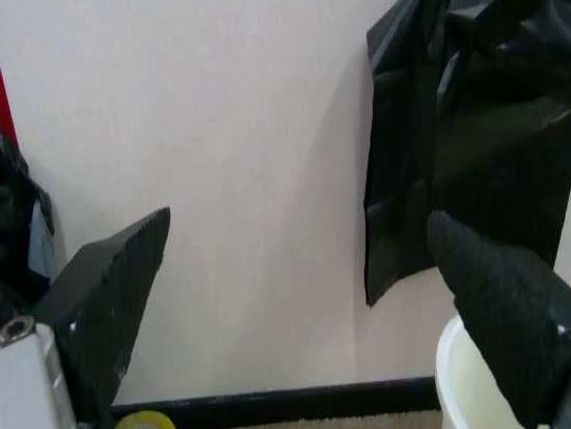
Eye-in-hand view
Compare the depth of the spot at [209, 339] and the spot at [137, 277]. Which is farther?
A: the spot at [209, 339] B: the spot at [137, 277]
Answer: A
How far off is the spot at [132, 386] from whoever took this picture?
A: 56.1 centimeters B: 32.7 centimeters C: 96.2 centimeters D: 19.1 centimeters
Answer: A
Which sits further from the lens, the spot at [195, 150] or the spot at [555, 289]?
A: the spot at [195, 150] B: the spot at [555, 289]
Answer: A
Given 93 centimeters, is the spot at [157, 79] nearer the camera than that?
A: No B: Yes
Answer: B
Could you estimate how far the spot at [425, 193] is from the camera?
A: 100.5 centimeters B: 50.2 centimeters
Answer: B
